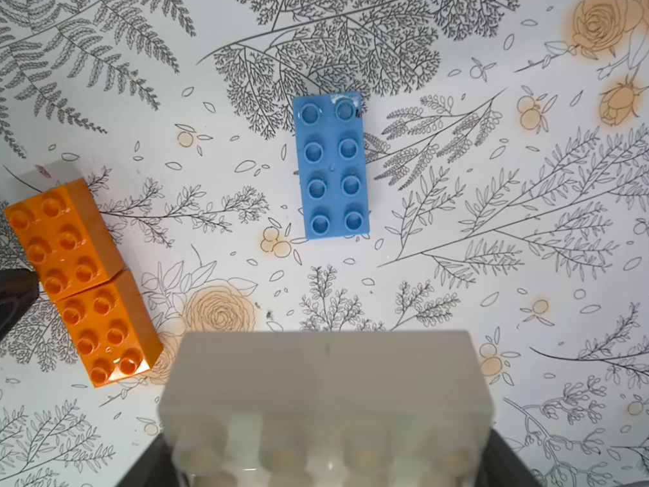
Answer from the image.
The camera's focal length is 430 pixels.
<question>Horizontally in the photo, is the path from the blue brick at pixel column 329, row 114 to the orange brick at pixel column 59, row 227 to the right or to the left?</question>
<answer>left</answer>
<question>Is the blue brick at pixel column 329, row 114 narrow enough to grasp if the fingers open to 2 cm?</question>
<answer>no</answer>
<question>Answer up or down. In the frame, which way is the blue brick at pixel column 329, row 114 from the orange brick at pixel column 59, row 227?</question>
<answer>up</answer>
